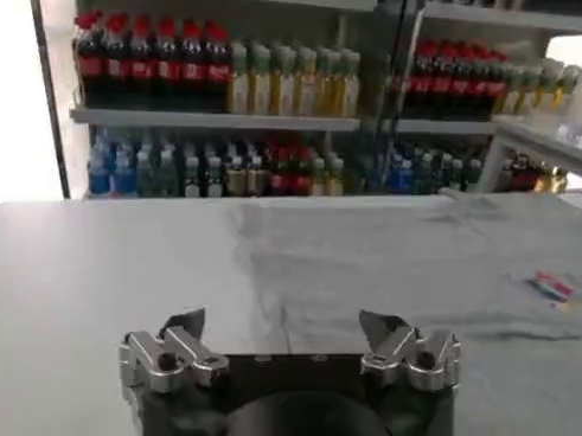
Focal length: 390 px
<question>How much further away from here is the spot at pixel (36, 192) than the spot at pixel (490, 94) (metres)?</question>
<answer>By about 0.29 m.</answer>
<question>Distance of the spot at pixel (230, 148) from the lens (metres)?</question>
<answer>The spot at pixel (230, 148) sits about 1.36 m away.</answer>
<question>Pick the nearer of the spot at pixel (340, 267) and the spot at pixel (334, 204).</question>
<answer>I'd say the spot at pixel (340, 267).</answer>
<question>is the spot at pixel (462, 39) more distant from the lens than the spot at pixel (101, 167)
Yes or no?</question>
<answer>yes</answer>
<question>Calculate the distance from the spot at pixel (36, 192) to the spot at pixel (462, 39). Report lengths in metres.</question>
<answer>Roughly 1.98 m.</answer>
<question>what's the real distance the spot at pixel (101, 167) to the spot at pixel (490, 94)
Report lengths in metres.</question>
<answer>1.35 m</answer>
